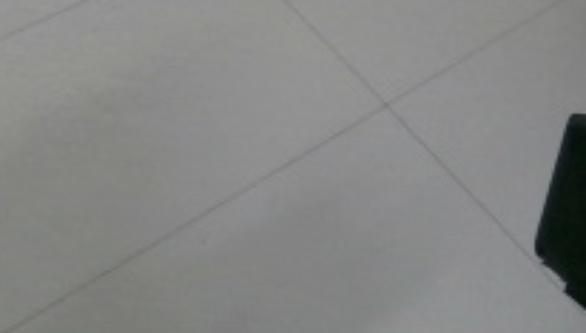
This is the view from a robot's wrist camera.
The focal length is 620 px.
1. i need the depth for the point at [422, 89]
around 21.8 cm
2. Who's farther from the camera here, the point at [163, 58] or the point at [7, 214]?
the point at [163, 58]
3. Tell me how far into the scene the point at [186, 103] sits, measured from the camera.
around 20.0 cm
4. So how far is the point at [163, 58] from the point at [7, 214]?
around 7.4 cm
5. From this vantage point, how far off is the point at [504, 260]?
around 19.1 cm
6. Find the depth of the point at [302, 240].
around 18.3 cm
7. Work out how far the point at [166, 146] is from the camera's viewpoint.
around 19.1 cm
